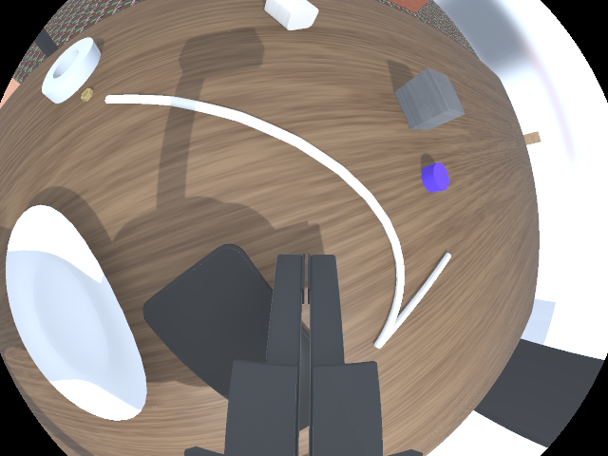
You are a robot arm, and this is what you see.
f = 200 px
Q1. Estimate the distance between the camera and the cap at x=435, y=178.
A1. around 6 in

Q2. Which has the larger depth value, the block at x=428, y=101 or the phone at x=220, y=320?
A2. the block

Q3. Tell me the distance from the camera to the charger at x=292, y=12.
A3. around 4 in

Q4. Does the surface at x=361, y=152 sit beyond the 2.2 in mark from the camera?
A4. yep

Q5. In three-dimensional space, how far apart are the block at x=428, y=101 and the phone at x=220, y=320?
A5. around 8 in

